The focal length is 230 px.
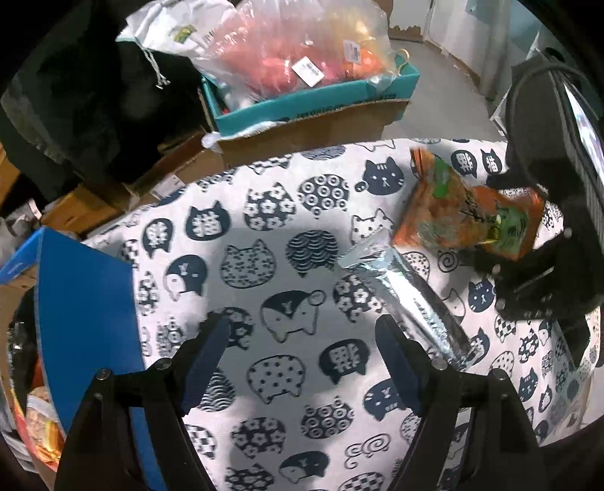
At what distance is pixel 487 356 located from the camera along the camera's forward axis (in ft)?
0.503

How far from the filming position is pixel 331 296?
17.3cm

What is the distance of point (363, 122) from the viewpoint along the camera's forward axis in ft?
1.154

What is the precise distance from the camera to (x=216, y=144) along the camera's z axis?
293mm

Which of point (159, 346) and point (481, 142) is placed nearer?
point (159, 346)

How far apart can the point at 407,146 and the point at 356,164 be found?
0.198 ft

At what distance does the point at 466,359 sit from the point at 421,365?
0.115m

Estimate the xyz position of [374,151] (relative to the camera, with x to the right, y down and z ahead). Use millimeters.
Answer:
(66, -91, 185)

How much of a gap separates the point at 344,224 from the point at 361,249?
28 mm

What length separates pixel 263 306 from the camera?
0.166 meters

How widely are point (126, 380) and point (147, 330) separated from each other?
125 mm

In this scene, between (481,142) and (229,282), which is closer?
(229,282)

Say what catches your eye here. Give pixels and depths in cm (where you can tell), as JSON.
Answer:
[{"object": "silver foil packet", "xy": [411, 298], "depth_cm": 14.8}, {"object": "cat-print tablecloth", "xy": [286, 234], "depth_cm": 18.1}, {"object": "blue box", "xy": [87, 332]}, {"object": "teal-rimmed cardboard box", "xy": [313, 105], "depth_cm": 27.9}]

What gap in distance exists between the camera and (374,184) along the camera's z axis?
18.4 cm

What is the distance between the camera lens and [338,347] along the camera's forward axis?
0.532 ft

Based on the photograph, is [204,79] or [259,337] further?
[204,79]

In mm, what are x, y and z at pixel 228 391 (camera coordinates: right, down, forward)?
(-52, 100, 142)

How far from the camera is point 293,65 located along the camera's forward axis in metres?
0.224
